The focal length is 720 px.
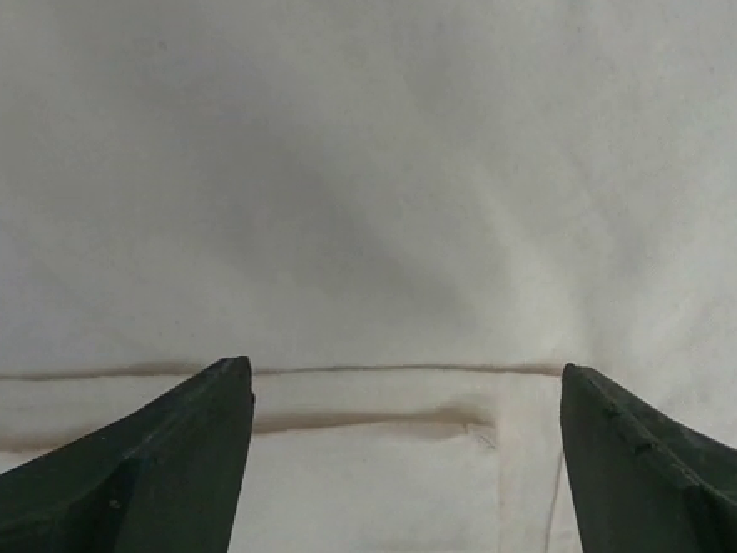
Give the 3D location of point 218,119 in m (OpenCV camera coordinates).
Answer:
(-0.031, -0.033, 0.153)

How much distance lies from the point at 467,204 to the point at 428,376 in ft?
0.17

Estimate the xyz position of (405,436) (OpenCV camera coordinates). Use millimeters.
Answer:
(11, 45, 201)

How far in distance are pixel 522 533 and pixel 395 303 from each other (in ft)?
0.32

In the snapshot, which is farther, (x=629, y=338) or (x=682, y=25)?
(x=629, y=338)

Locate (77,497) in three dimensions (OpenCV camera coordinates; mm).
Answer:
(-31, 24, 79)

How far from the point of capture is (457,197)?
0.535ft

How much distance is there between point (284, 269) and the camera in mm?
172

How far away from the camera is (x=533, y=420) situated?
0.20m

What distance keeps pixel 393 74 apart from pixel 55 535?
109 millimetres

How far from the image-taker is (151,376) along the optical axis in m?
0.19

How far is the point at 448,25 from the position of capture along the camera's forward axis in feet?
0.47

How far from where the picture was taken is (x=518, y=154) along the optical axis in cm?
15.8

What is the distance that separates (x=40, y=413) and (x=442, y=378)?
10.5 cm

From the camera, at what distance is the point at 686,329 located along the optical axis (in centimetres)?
18.4

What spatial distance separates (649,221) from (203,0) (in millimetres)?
109

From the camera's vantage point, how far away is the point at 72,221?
6.47 inches

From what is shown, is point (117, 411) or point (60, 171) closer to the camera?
point (60, 171)

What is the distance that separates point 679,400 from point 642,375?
0.051 ft

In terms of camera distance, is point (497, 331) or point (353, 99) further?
point (497, 331)

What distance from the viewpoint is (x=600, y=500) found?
0.11 metres
